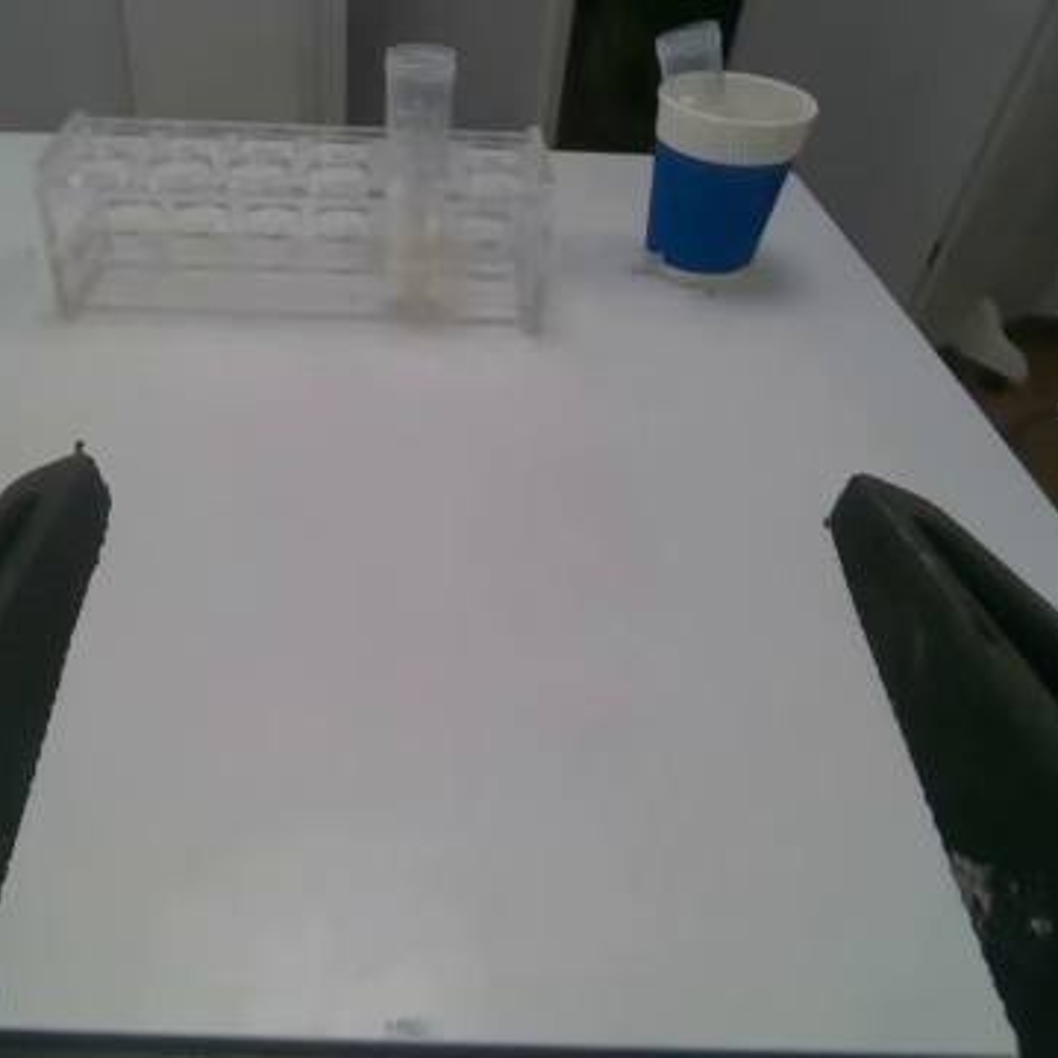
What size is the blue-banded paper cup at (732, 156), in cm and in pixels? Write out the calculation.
Real span ~ 10.2 cm
Endpoints: (722, 272), (740, 76)
Span in the image = sqrt((740 - 722)**2 + (272 - 76)**2) = 197 px
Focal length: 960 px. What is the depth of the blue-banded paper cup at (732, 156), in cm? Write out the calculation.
Depth = focal length * real span / span in the image = 960 * 10.2 / 197 = 49.7 cm
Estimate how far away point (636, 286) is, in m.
0.512
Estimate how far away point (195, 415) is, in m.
0.415
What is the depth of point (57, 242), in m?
0.453
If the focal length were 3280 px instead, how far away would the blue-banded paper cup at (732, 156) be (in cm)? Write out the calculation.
Depth = focal length * real span / span in the image = 3280 * 10.2 / 197 = 169.8 cm
